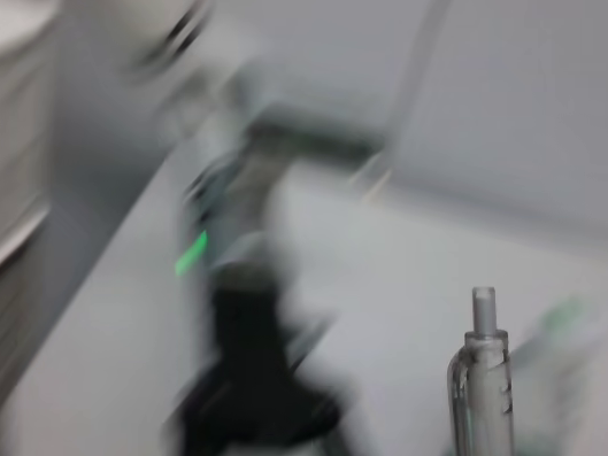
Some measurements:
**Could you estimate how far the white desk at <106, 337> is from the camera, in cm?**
55.5 cm

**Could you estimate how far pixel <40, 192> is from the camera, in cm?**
86.0 cm

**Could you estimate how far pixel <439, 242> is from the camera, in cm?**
79.0 cm

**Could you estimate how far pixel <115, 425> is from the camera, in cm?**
48.7 cm

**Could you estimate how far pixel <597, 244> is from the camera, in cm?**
83.3 cm

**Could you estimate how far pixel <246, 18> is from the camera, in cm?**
73.5 cm

